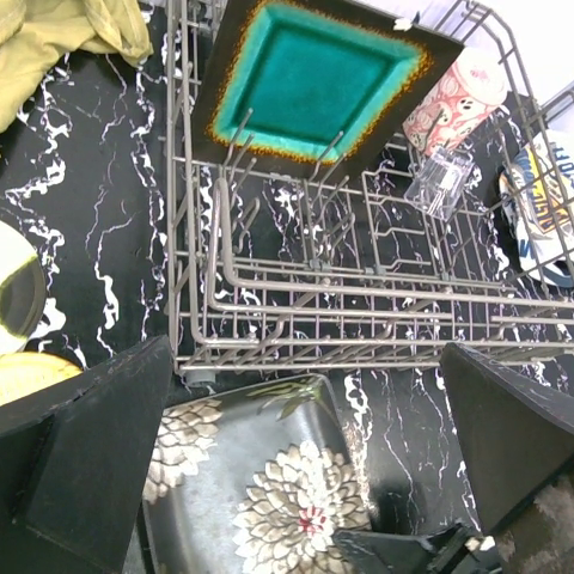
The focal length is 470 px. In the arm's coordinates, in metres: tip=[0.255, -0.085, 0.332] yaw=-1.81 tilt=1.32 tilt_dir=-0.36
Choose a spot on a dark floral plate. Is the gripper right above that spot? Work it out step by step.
Dark floral plate: at (250, 490)
Where the gripper would land: (159, 445)
Error right in the image ~ 0.088 m
Error up in the image ~ -0.035 m
Image right, in the arm's axes = (cos(yaw), sin(yaw)) = (cos(-1.81), sin(-1.81)) = (-0.237, -0.972)
Image up, in the arm's axes = (-sin(yaw), cos(yaw)) = (0.972, -0.237)
Move = error right * image right + error up * image up = 0.088 * (-0.237, -0.972) + (-0.035) * (0.972, -0.237) = (-0.055, -0.077) m
Goal = tip + move = (0.255, -0.085) + (-0.055, -0.077) = (0.200, -0.162) m
Length of the move = sqrt((-0.055)**2 + (-0.077)**2) = 0.095 m
Lined up (within 0.02 m)? 0.095 >= 0.02, so no
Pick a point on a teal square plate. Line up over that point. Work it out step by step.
Teal square plate: at (322, 71)
Where the gripper would land: (159, 445)
Error right in the image ~ 0.074 m
Error up in the image ~ 0.313 m
Image right, in the arm's axes = (cos(yaw), sin(yaw)) = (cos(-1.81), sin(-1.81)) = (-0.237, -0.972)
Image up, in the arm's axes = (-sin(yaw), cos(yaw)) = (0.972, -0.237)
Move = error right * image right + error up * image up = 0.074 * (-0.237, -0.972) + 0.313 * (0.972, -0.237) = (0.287, -0.146) m
Goal = tip + move = (0.255, -0.085) + (0.287, -0.146) = (0.542, -0.231) m
Length of the move = sqrt(0.287**2 + (-0.146)**2) = 0.322 m
Lined up before moving (within 0.02 m)? 0.322 >= 0.02, so no
